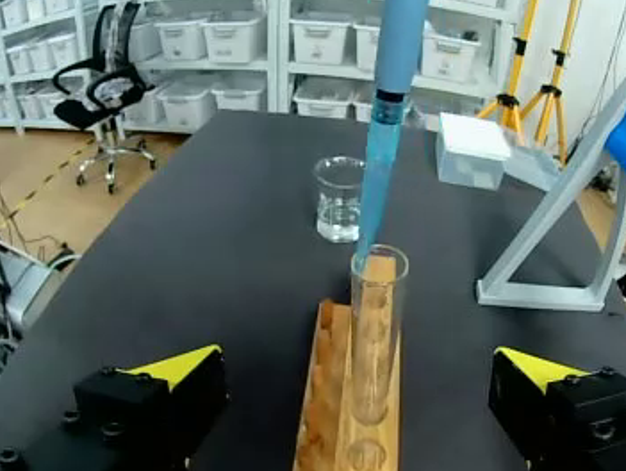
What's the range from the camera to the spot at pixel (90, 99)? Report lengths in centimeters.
146.3 cm
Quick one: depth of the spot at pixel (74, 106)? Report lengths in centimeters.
159.8 cm
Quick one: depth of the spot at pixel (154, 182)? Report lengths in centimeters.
54.6 cm
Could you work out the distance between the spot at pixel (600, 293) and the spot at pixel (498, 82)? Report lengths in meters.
1.781 m
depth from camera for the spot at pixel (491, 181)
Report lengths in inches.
20.8 in
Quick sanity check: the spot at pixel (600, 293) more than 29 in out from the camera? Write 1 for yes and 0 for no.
0
